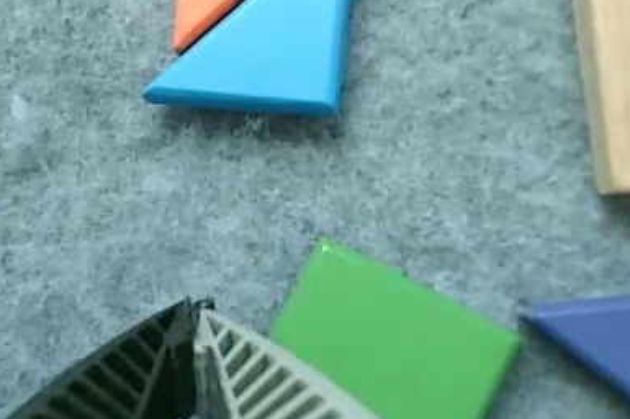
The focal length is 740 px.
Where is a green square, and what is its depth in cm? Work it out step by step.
Position in the image: (426, 362)
Opposite edges: (287, 303), (486, 407)
Size in pixels = sqrt((486 - 287)^2 + (407 - 303)^2) = 225 px
True size ≈ 3.5 cm
Distance from the camera = focal length * true size / size in pixels = 740 * 3.5 / 225 = 11.5 cm
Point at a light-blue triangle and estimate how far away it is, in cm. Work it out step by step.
Position in the image: (274, 58)
Opposite edges: (246, 1), (340, 108)
Size in pixels = sqrt((340 - 246)^2 + (108 - 1)^2) = 142 px
True size ≈ 2.5 cm
Distance from the camera = focal length * true size / size in pixels = 740 * 2.5 / 142 = 13.0 cm
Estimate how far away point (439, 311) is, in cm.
11.8
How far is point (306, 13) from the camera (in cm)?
12.4
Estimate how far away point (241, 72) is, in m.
0.126
